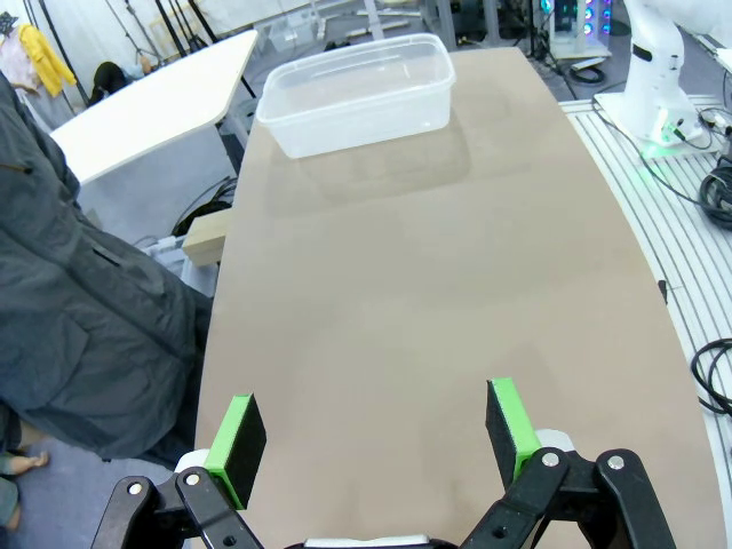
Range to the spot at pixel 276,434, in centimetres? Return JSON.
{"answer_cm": 45.1}
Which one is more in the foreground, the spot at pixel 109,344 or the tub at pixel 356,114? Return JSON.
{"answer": "spot at pixel 109,344"}
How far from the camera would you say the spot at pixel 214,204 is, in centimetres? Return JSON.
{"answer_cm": 211.4}
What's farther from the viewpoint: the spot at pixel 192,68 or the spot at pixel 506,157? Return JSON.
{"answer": "spot at pixel 192,68"}
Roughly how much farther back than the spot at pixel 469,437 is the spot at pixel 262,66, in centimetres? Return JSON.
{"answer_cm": 257.5}
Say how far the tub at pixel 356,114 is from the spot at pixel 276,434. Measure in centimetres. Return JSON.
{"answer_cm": 47.6}
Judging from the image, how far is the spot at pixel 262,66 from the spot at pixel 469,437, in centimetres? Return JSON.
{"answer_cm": 333.9}
